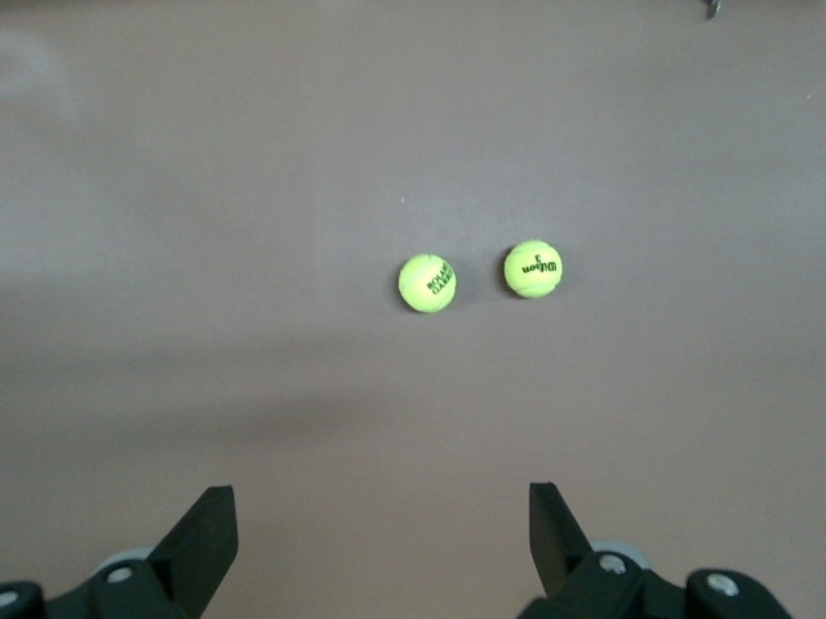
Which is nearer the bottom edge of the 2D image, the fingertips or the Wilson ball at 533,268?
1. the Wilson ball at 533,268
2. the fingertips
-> 2
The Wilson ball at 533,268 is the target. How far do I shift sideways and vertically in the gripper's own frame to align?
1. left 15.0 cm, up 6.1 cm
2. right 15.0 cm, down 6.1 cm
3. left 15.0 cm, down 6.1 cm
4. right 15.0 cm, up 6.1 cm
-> 4
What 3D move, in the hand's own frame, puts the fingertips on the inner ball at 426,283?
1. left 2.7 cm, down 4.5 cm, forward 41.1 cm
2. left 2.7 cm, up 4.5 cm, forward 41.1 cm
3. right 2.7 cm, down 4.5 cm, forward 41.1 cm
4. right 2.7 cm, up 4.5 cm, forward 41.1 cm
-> 4
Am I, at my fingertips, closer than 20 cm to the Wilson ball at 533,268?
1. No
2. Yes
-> 1
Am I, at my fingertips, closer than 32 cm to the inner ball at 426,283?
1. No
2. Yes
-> 1
